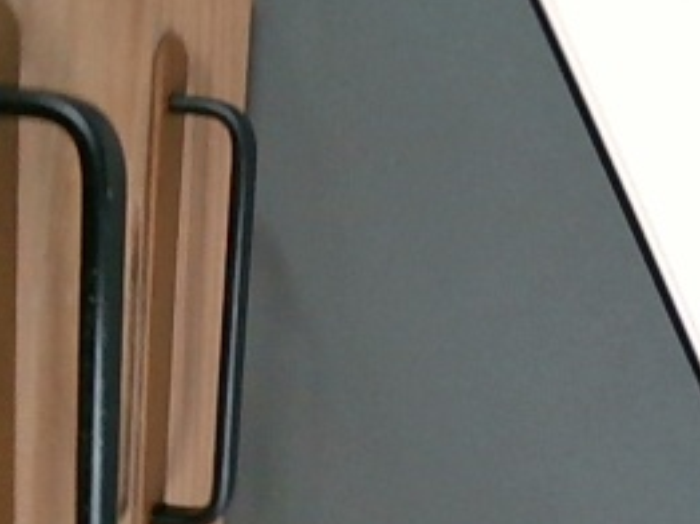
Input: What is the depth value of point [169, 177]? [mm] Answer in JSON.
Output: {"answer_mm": 397}
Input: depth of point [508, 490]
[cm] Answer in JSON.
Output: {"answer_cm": 52.7}
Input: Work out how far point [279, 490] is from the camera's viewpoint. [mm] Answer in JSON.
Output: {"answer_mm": 546}
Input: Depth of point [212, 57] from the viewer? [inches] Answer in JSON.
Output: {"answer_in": 17.7}
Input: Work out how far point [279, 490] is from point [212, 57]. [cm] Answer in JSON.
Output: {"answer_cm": 23.1}
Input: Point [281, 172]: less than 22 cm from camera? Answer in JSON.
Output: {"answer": false}
